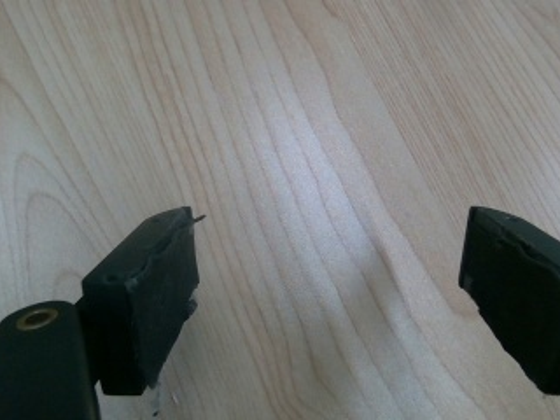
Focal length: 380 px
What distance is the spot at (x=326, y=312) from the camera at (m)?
0.131 meters
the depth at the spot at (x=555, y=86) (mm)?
157 millimeters
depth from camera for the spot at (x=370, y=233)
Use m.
0.138 meters
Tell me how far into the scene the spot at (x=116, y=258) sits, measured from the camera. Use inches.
2.9 inches
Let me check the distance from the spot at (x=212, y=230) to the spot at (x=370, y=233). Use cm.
5.7 centimeters
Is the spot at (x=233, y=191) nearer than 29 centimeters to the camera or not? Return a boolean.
true
